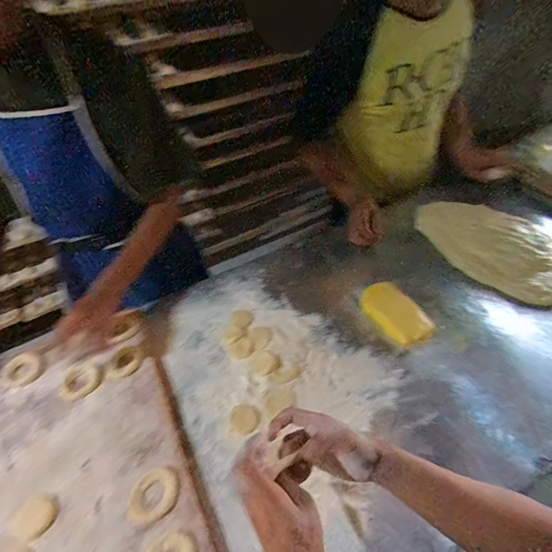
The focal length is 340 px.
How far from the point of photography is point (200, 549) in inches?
17.79

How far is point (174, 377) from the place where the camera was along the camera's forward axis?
64.0 cm

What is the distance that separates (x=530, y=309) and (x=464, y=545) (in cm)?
50.7

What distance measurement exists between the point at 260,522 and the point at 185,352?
15.24 inches

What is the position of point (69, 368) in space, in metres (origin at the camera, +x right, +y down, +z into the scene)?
(-0.383, 0.172, 0.621)

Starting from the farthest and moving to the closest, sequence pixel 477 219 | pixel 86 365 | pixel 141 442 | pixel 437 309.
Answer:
pixel 477 219, pixel 437 309, pixel 86 365, pixel 141 442

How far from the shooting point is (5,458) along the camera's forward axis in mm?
542

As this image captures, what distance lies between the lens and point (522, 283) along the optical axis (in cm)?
71.2

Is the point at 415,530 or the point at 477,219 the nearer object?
the point at 415,530

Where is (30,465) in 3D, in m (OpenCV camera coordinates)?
(-0.387, 0.299, 0.529)

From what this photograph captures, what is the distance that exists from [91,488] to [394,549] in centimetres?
44.4

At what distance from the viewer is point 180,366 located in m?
0.657

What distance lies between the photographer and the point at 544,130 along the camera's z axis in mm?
1009

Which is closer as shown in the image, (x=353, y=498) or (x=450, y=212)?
(x=353, y=498)

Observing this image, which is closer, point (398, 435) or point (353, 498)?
point (353, 498)

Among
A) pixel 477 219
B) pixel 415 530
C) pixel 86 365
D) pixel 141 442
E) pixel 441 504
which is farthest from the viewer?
pixel 477 219

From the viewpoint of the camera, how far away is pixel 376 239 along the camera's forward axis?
782 mm

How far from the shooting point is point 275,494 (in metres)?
0.350

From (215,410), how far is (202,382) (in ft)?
0.204

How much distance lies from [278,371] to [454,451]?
0.316m

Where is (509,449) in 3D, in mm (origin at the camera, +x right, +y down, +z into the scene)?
(364, 271, 524)

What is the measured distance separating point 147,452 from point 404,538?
15.61 inches

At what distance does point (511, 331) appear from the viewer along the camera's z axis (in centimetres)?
66.5
